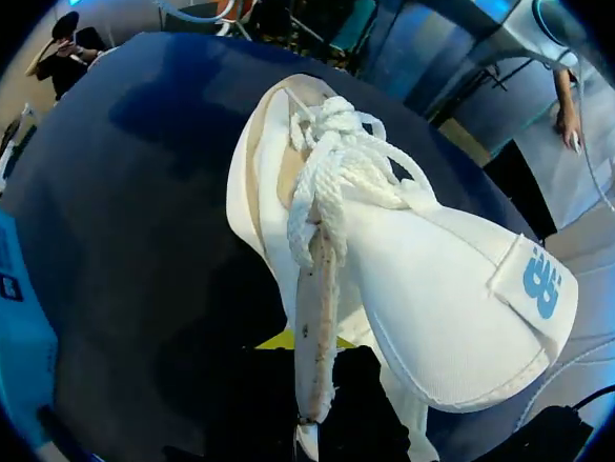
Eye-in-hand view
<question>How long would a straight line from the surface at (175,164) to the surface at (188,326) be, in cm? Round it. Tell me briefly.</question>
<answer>Going straight from the surface at (175,164) to the surface at (188,326) covers 19 centimetres.</answer>
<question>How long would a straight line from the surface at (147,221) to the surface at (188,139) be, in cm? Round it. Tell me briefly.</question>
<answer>Going straight from the surface at (147,221) to the surface at (188,139) covers 12 centimetres.</answer>
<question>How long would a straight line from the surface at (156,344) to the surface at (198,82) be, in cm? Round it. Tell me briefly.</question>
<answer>Going straight from the surface at (156,344) to the surface at (198,82) covers 39 centimetres.</answer>
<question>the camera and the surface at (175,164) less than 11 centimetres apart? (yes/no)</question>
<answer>No</answer>
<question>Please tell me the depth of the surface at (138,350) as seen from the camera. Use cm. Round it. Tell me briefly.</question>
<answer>The range from the camera to the surface at (138,350) is 16 centimetres.</answer>
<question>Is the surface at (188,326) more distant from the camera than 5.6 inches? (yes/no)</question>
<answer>Yes</answer>
